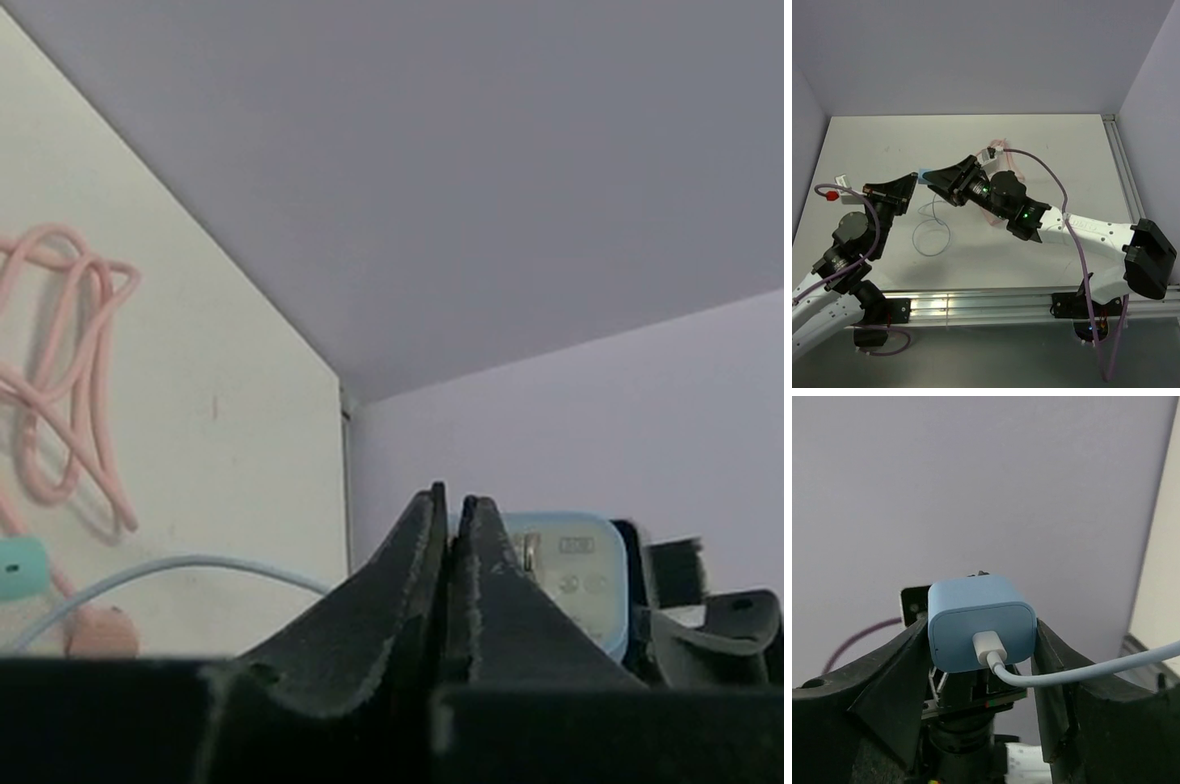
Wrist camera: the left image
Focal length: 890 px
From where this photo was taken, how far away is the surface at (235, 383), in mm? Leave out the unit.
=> 793
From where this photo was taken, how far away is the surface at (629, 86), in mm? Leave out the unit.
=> 689
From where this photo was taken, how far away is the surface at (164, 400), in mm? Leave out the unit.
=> 680
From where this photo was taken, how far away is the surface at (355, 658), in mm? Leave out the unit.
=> 80
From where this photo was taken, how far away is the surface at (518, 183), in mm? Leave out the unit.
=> 778
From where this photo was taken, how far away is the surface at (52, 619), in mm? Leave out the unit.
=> 508
